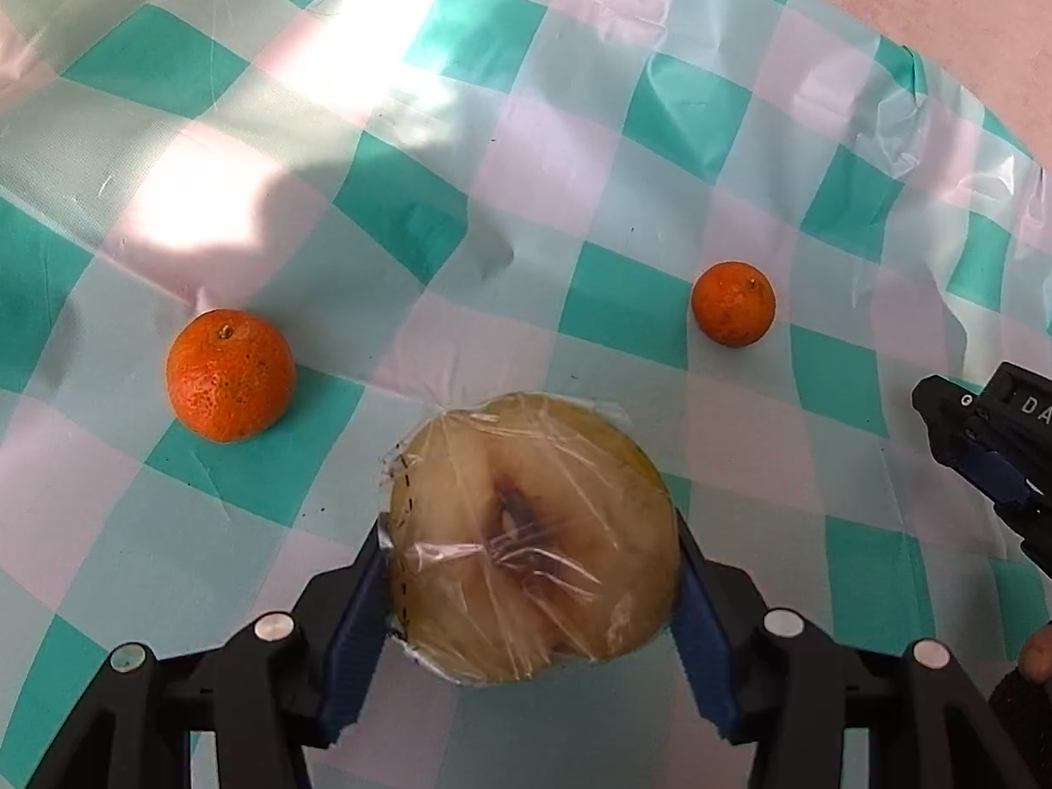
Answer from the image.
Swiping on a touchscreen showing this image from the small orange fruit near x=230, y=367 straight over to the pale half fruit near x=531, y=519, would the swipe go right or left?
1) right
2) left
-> 1)
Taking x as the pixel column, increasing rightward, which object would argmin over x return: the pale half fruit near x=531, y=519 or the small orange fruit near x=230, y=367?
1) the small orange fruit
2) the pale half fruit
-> 1)
